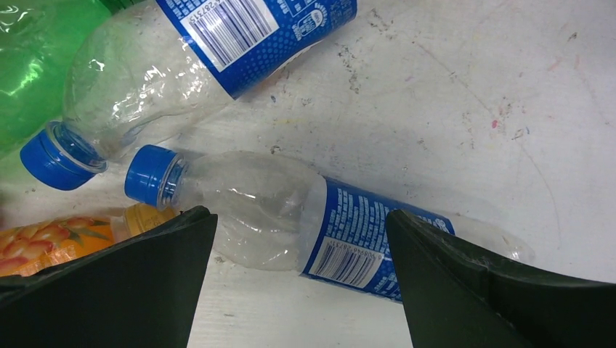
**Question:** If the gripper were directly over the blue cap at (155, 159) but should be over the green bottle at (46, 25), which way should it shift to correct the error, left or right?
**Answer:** left

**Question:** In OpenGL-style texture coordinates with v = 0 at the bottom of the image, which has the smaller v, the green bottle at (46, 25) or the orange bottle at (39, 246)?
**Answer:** the orange bottle

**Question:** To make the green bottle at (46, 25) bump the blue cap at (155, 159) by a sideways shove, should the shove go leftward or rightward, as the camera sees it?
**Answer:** rightward

